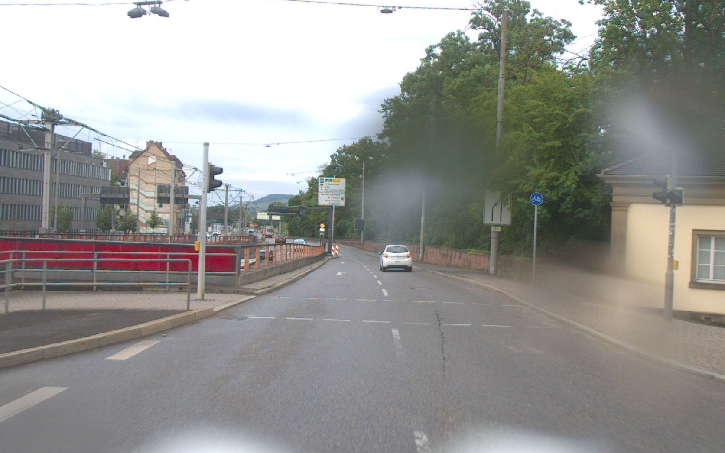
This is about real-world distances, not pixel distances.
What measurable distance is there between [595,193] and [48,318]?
2486 centimetres

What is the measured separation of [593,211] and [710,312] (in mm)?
6204

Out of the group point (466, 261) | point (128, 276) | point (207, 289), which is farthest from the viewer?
point (466, 261)

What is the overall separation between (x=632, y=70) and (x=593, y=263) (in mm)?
11176

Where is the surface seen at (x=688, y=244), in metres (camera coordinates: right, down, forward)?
(10.35, 0.54, 22.20)

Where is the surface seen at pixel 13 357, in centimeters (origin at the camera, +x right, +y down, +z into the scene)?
(-376, 134, 757)

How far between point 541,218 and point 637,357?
18940mm

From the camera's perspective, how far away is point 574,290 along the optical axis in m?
23.4

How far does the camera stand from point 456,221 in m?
46.8

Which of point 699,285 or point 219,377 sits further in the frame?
point 699,285

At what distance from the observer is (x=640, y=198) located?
2271 centimetres

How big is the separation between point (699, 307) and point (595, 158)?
6769mm

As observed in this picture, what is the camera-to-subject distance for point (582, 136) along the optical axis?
29.4m

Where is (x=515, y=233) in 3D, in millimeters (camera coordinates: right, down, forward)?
(7996, 355, 36431)

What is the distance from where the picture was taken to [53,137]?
38.4 m

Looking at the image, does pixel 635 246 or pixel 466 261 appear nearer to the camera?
pixel 635 246

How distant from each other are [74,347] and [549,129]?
23985 millimetres

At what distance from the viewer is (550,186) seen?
1092 inches

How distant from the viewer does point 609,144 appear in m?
27.7

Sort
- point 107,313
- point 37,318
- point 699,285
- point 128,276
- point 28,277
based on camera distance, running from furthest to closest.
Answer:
point 699,285, point 128,276, point 28,277, point 107,313, point 37,318

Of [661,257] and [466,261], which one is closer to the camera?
[661,257]

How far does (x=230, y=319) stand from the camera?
12.5m

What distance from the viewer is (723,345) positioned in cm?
987
